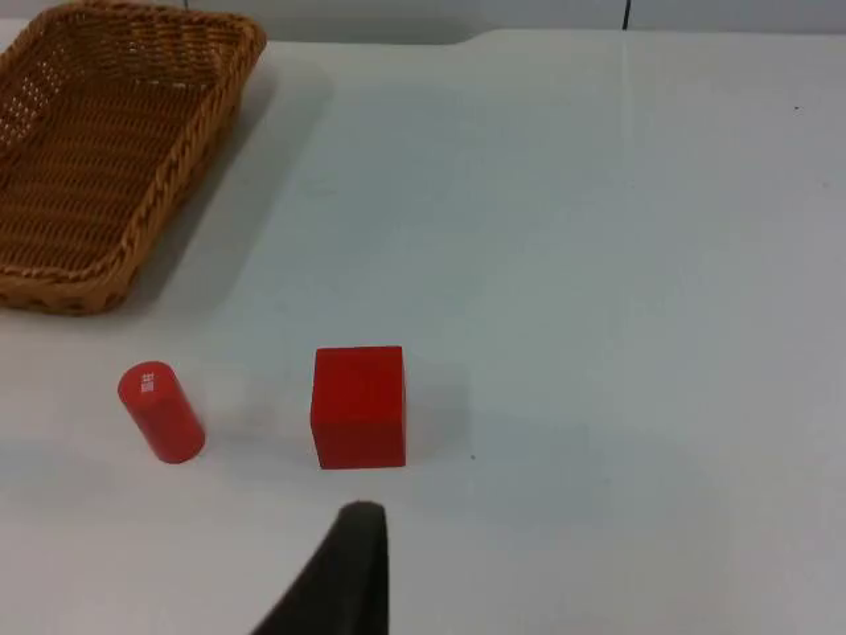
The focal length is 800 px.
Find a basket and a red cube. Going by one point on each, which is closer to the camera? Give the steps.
Basket: pixel (79, 285), depth ≈ 48.1 cm
Red cube: pixel (358, 405), depth ≈ 40.6 cm
Compare the depths: 40.6 < 48.1
Closer: red cube
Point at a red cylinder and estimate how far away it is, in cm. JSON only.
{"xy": [161, 414], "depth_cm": 41.2}
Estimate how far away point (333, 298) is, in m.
0.524
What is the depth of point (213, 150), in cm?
60.3
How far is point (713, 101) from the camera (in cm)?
64.2
